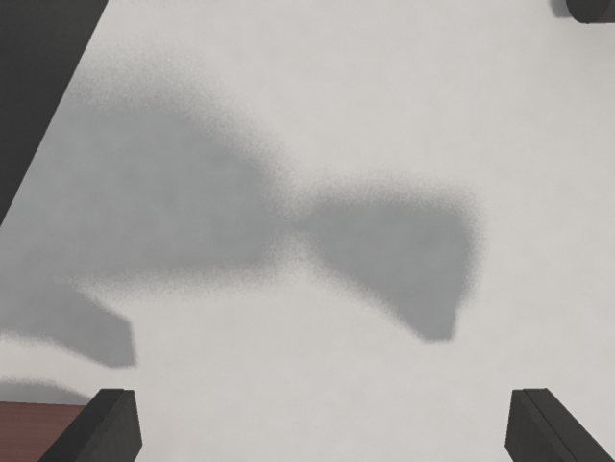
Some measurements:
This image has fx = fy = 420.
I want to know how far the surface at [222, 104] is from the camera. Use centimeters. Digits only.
9.0
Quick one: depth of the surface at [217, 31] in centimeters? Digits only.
8.5
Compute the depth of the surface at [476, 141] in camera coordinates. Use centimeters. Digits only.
9.7
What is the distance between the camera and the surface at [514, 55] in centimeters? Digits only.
9.1
